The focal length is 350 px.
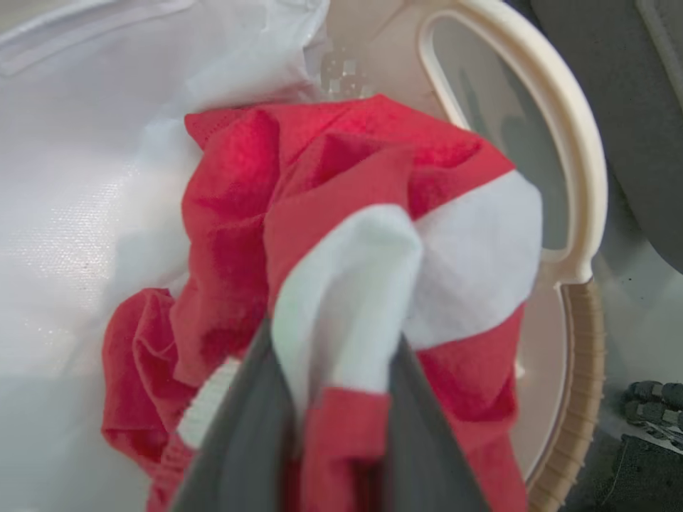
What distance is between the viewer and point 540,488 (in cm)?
12.8

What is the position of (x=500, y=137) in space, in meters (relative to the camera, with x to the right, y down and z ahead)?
(0.057, -0.043, 0.127)

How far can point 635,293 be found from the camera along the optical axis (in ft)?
1.33

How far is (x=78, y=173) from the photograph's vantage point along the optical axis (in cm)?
14.2

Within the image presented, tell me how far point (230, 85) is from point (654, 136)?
1.058 ft

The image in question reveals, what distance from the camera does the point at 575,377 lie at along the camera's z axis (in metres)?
0.14

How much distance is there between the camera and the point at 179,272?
169 mm

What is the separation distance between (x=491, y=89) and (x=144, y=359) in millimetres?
159

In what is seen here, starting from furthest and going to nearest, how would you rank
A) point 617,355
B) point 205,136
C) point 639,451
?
point 617,355
point 639,451
point 205,136

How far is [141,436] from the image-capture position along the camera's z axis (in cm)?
13.7

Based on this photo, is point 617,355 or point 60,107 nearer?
point 60,107

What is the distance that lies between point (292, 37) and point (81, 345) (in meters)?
0.16

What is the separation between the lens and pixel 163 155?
163mm

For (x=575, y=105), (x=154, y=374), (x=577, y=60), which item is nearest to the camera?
(x=575, y=105)

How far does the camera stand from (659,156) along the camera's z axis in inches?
11.06

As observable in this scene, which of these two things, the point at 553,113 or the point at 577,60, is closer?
the point at 553,113

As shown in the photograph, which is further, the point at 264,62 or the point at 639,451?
the point at 639,451

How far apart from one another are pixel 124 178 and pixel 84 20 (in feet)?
0.23

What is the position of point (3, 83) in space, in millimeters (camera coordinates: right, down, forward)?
(-110, -56, 100)

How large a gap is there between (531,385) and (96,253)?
0.20 metres

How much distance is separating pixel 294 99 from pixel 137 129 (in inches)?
2.89

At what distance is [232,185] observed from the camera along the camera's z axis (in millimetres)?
117

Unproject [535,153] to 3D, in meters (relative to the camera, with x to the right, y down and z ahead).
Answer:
(0.067, -0.035, 0.122)
